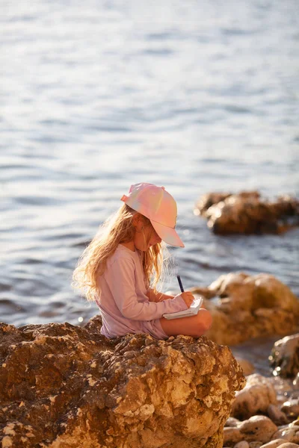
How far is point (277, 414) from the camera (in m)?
5.123
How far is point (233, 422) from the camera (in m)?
4.898
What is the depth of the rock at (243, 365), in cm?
606.8
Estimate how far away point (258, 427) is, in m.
4.770
